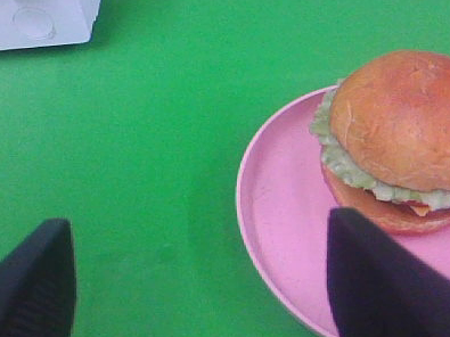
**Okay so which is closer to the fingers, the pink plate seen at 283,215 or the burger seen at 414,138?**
burger

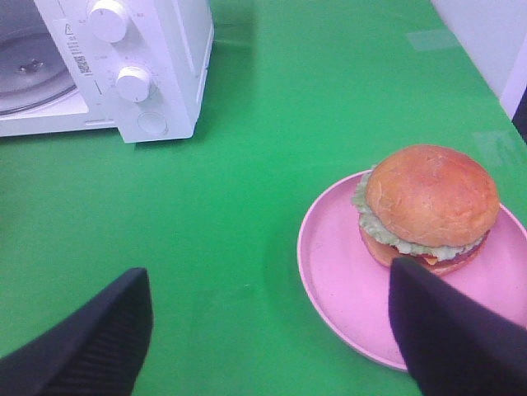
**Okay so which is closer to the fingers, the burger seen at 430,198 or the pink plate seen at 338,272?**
burger

